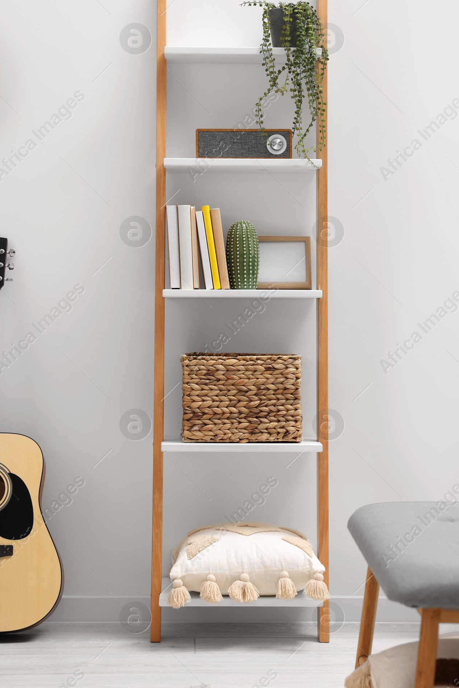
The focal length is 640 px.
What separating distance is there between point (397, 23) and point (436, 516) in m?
1.57

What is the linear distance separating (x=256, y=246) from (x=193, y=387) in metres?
0.46

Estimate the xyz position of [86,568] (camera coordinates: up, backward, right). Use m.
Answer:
(-0.71, -2.05, -0.45)

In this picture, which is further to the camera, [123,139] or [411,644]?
[123,139]

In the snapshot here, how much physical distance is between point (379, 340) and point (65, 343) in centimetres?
102

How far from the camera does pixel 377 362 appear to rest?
2070mm

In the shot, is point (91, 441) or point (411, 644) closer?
point (411, 644)

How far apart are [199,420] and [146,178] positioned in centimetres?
80

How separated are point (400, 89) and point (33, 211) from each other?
4.12 feet

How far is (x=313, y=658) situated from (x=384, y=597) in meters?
0.38

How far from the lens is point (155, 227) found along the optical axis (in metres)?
2.02

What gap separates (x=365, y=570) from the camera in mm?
2058

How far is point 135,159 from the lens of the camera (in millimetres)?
2040

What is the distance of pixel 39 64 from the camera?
2.03 metres

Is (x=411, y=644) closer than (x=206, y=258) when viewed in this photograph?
Yes

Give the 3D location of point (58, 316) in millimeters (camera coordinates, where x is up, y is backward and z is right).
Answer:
(88, -2050, -550)

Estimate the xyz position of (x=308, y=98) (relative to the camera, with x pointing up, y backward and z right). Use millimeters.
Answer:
(759, -1950, 246)

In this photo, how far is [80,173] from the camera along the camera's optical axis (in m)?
2.04

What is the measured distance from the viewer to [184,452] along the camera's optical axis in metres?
2.05

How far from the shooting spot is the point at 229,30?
6.64 ft

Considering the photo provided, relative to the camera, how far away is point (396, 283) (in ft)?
6.79
